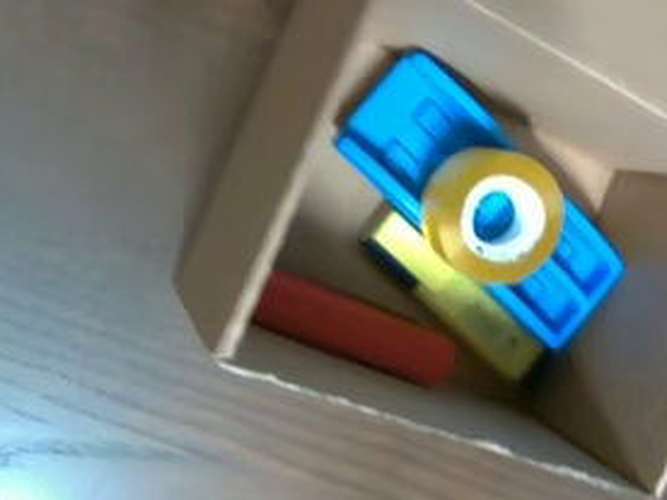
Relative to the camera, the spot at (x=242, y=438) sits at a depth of 35.6 centimeters.
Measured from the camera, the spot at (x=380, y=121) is 32.2 centimeters away.
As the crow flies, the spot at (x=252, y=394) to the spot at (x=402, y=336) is 7.4 centimeters.
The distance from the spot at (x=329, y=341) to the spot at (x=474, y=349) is 9.0 centimeters.
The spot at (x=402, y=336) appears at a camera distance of 33.0 centimeters.
